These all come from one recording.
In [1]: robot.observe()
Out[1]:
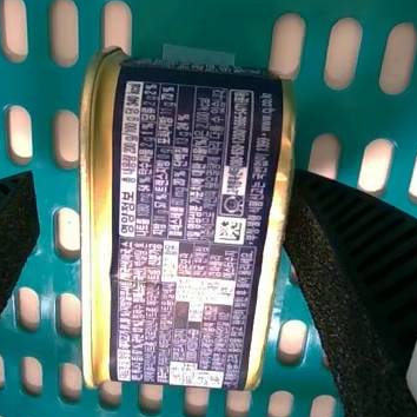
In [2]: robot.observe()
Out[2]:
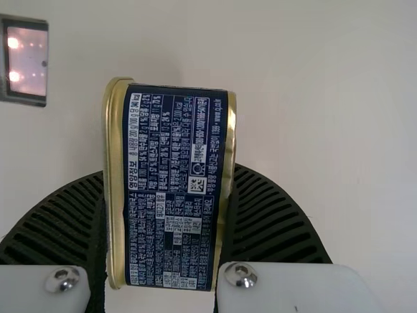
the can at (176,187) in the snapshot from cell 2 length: 8 centimeters.
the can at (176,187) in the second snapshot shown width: 5 centimeters.
